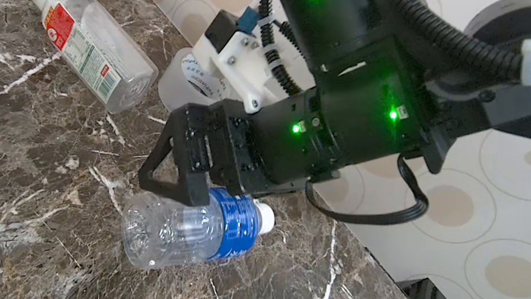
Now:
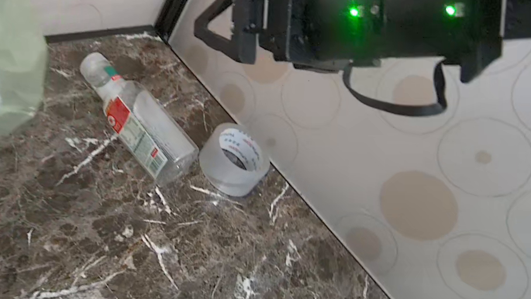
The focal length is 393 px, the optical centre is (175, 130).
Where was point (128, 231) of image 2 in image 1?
[72, 162]
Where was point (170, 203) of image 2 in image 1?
[124, 133]
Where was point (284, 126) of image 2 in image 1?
hidden
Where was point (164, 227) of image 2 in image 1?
[116, 160]
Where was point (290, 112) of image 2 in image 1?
hidden
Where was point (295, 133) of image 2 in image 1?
hidden
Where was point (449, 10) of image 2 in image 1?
moved
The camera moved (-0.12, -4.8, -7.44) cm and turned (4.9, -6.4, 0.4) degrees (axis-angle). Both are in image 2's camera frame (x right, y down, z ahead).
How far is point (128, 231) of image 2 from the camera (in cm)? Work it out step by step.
In image 1: (72, 162)
Lens distortion: small, but non-square pixels can throw off triangulation
Depth ≈ 46.0 cm
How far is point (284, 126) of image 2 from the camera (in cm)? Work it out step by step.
In image 1: hidden, so can't triangulate
Depth ≈ 71.6 cm
